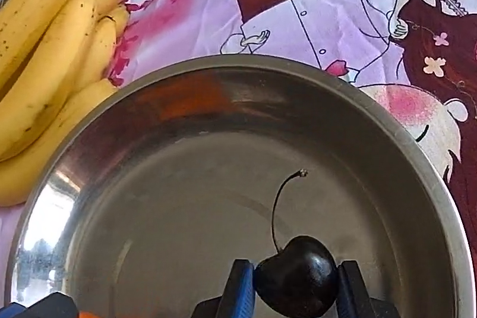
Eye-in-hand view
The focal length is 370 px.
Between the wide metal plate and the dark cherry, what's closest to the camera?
dark cherry
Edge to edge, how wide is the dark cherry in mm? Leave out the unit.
26
